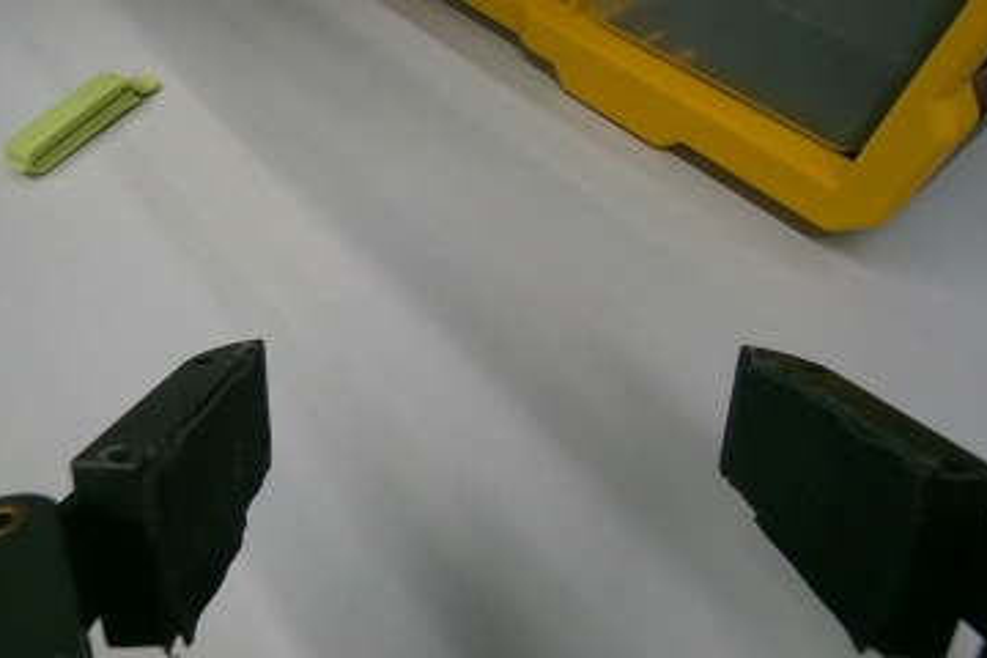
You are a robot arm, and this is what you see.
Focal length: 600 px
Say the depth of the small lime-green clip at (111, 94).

0.233 m

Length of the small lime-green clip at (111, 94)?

0.057 m

